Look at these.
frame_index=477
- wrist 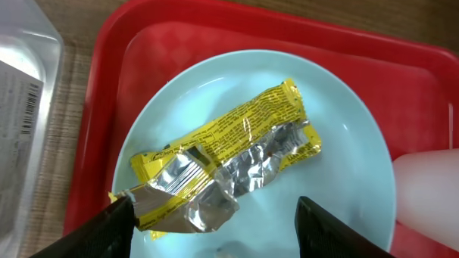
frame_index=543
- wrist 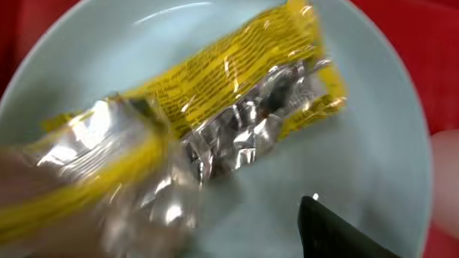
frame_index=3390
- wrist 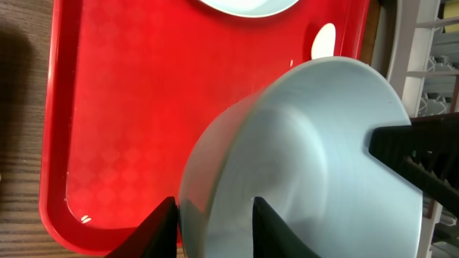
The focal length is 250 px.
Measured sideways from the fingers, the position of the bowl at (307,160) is 0.052 m to the right.
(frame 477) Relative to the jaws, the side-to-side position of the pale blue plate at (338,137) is 0.091 m to the right.
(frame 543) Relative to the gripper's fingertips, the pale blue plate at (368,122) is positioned 0.081 m to the right, 0.016 m up and 0.045 m forward.
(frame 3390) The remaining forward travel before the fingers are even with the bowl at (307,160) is 0.045 m.
